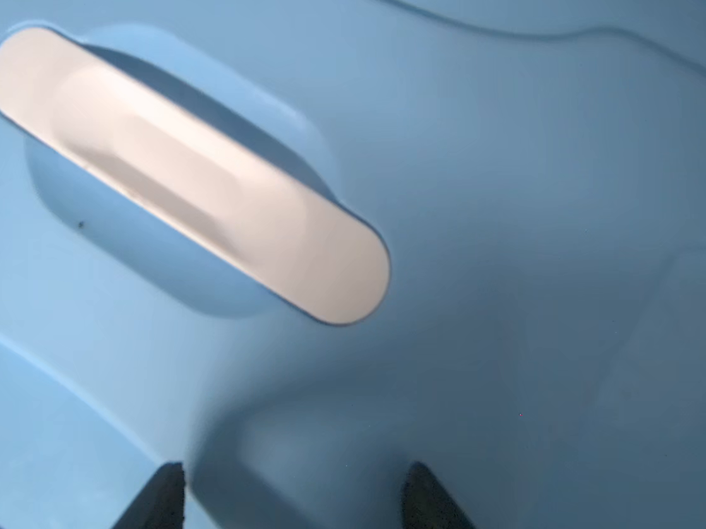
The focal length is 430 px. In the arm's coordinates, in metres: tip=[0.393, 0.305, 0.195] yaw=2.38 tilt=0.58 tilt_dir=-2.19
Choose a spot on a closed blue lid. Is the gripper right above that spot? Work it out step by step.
Closed blue lid: at (563, 205)
Spot straight below the gripper: (290, 479)
Offset right in the image ≈ 0.063 m
Offset up in the image ≈ 0.059 m
Image right, in the arm's axes = (cos(yaw), sin(yaw)) = (cos(2.38), sin(2.38)) = (-0.724, 0.690)
Image up, in the arm's axes = (-sin(yaw), cos(yaw)) = (-0.690, -0.724)
Move = offset right · image right + offset up · image up = 0.063 · (-0.724, 0.690) + 0.059 · (-0.690, -0.724) = (-0.086, 0.001) m
New position = tip + move = (0.393, 0.305) + (-0.086, 0.001) = (0.307, 0.306) m
Distance to move = √((-0.086)² + 0.001²) = 0.086 m
Lined up (within 0.02 m)? 0.086 ≥ 0.02, so no
